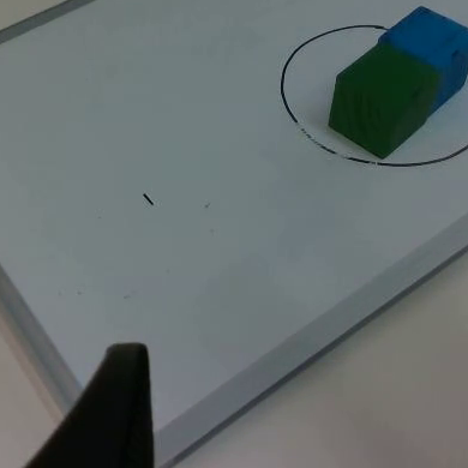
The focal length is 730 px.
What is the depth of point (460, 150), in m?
0.513
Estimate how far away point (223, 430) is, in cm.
39.6
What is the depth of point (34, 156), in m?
0.540
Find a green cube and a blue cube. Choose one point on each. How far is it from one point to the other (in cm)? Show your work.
Green cube: pixel (387, 90), depth ~ 48.3 cm
Blue cube: pixel (430, 36), depth ~ 51.3 cm
Gap across the image ~ 5.6 cm
Depth gap = 51.3 - 48.3 = 3.0 cm
Straight-line distance = sqrt(gap across the image**2 + depth gap**2) = sqrt(5.6**2 + 3.0**2) = 6.4 cm
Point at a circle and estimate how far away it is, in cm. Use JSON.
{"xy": [454, 129], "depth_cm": 52.7}
